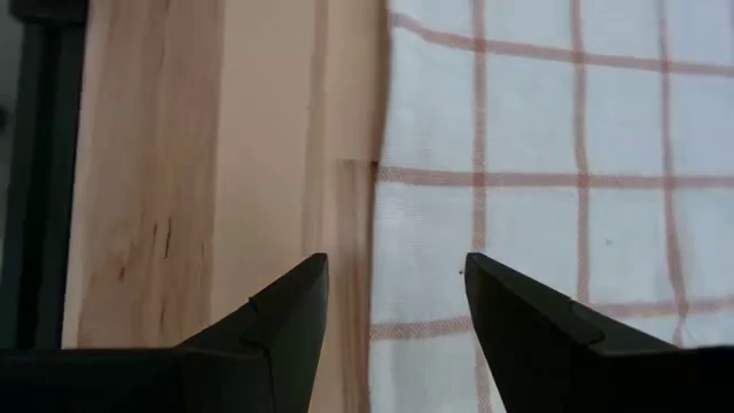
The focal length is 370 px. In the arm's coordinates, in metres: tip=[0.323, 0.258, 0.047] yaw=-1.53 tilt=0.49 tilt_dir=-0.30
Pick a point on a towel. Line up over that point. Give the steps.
Towel: at (556, 165)
Where the gripper would land: (367, 262)
Error right in the image ~ 0.099 m
Error up in the image ~ 0.048 m
Image right, in the arm's axes = (cos(yaw), sin(yaw)) = (cos(-1.53), sin(-1.53)) = (0.041, -0.999)
Image up, in the arm's axes = (-sin(yaw), cos(yaw)) = (0.999, 0.041)
Move = error right * image right + error up * image up = 0.099 * (0.041, -0.999) + 0.048 * (0.999, 0.041) = (0.052, -0.097) m
Goal = tip + move = (0.323, 0.258) + (0.052, -0.097) = (0.375, 0.161) m
Length of the move = sqrt(0.052**2 + (-0.097)**2) = 0.110 m
Lined up to begin with (within 0.02 m)? 0.110 >= 0.02, so no
